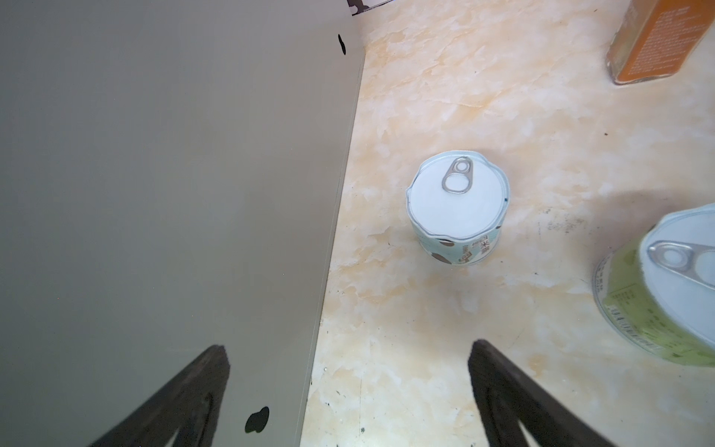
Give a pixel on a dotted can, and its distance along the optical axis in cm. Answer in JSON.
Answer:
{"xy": [458, 205], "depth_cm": 19.1}

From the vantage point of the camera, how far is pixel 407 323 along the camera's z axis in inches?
8.91

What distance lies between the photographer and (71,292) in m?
0.095

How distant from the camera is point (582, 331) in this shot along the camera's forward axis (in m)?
0.179

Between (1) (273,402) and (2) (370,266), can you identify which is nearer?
(1) (273,402)

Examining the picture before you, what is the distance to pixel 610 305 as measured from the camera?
169mm

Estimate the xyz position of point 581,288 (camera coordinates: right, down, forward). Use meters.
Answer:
(0.177, 0.054, 0.189)

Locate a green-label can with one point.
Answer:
(657, 302)

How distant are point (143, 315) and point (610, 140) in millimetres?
359

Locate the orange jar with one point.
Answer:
(657, 38)

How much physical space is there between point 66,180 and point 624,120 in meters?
0.383

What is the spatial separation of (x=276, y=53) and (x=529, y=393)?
9.81 inches

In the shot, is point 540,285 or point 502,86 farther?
point 502,86

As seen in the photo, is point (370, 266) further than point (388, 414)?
Yes

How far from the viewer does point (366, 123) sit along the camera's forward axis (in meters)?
0.350

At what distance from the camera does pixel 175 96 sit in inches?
5.30

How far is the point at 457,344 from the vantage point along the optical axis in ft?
0.674

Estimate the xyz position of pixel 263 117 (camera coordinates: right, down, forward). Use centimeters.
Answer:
(-6.5, -6.9, 19.5)

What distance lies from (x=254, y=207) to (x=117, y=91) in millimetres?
92

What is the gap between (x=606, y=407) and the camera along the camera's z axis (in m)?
0.161
